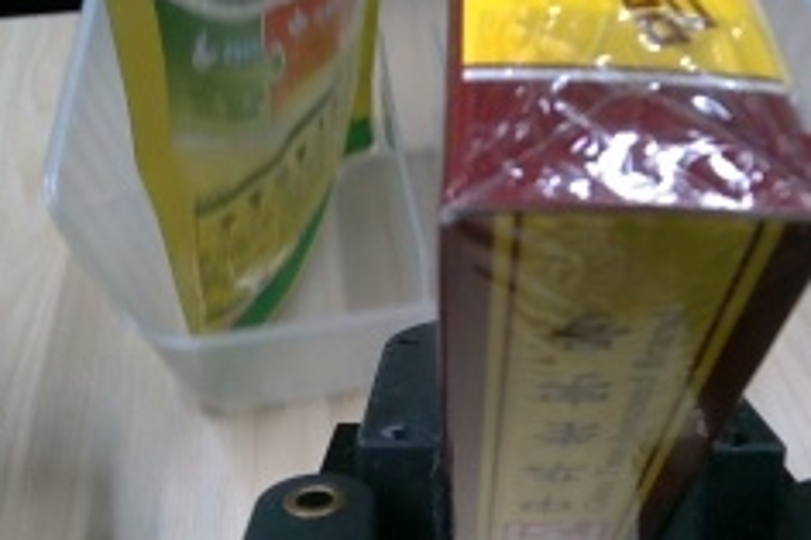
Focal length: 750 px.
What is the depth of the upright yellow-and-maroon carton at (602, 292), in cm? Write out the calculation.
Actual span ≈ 2.4 cm
Opposite edges: (441, 292), (802, 292)
Apparent span = 802 - 441 = 361 px
Distance from the camera = focal length · actual span / apparent span = 750 · 2.4 / 361 = 5.0 cm
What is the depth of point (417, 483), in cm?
7.6
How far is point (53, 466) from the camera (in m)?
0.242
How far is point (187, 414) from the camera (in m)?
0.254
